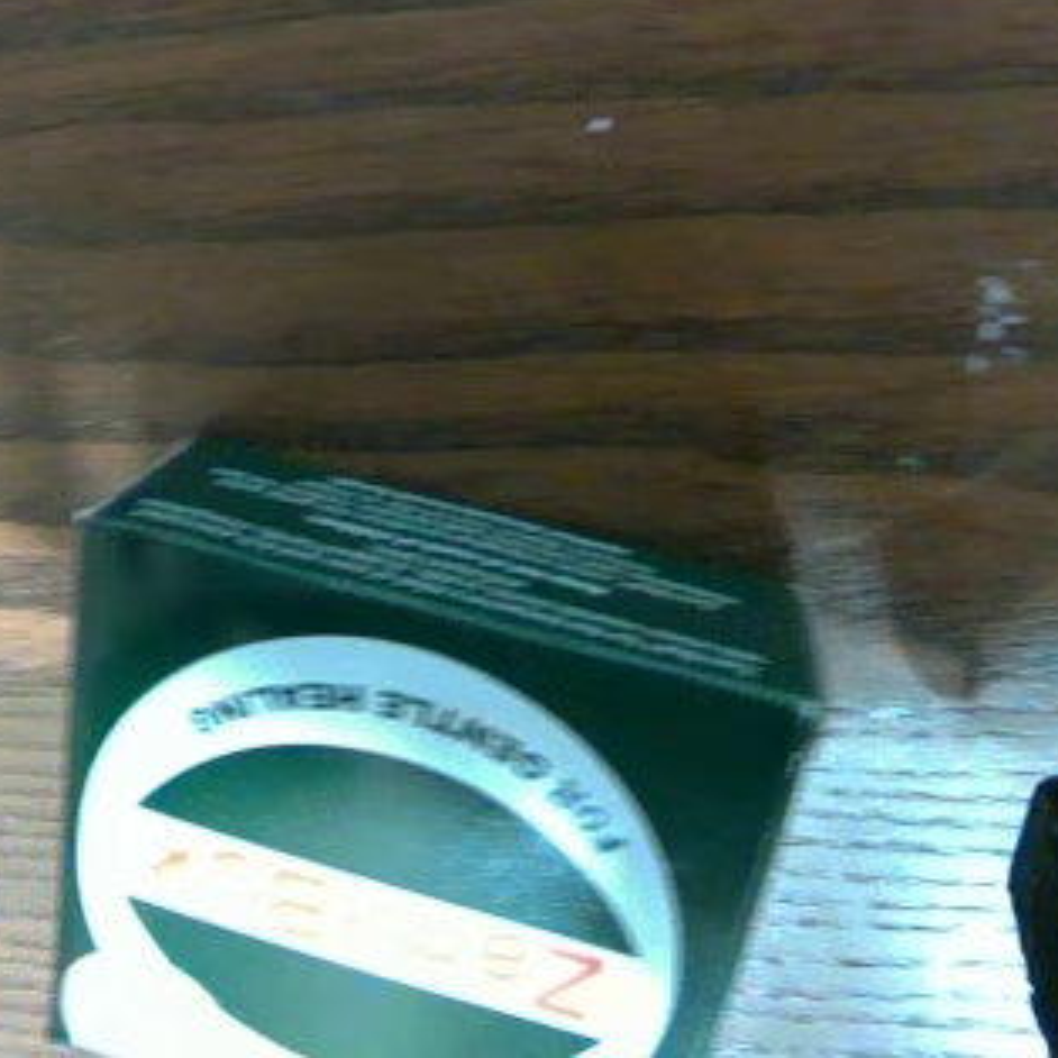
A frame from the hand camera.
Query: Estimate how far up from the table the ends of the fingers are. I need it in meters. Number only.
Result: 0.025
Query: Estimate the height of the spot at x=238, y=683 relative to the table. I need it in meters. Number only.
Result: 0.026
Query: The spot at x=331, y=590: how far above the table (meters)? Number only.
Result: 0.025
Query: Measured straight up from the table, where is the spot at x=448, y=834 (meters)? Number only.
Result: 0.027
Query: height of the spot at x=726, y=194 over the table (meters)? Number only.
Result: 0.000
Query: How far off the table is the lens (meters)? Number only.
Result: 0.105
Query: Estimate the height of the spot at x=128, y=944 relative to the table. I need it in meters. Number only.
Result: 0.027
